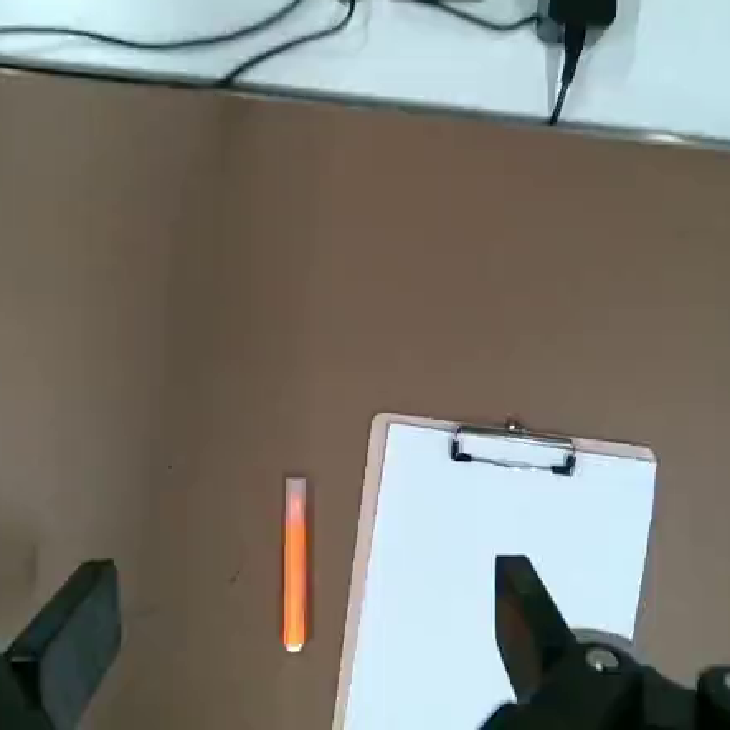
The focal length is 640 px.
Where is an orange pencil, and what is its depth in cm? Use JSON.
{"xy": [296, 565], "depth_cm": 49.8}
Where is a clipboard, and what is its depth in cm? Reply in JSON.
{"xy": [446, 483], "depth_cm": 50.1}
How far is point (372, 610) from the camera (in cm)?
49.9
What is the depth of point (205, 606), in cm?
50.2
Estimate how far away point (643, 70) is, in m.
0.514
